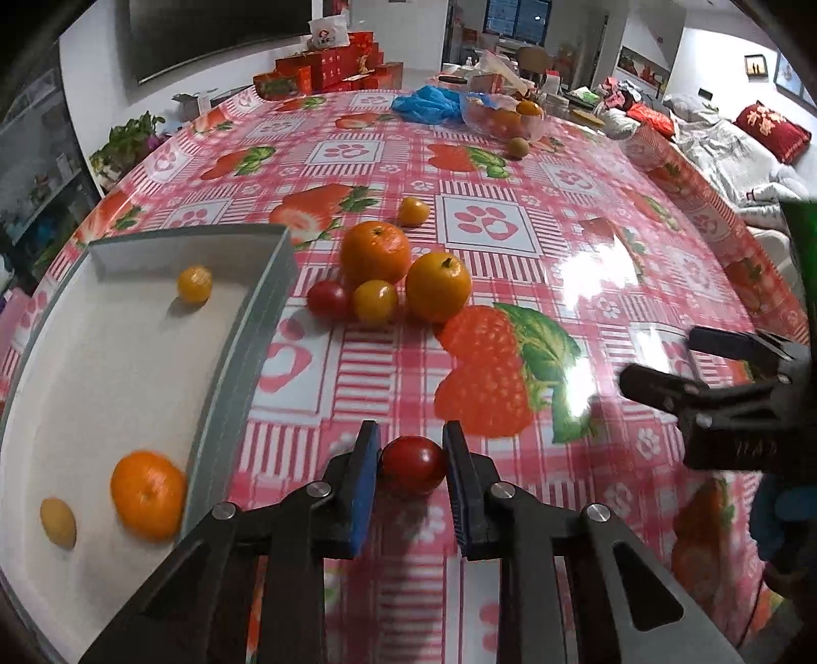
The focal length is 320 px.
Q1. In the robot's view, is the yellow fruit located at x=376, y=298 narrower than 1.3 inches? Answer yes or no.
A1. yes

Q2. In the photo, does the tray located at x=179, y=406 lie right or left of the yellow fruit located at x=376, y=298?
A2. left

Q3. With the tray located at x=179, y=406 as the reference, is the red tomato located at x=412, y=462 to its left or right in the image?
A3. right

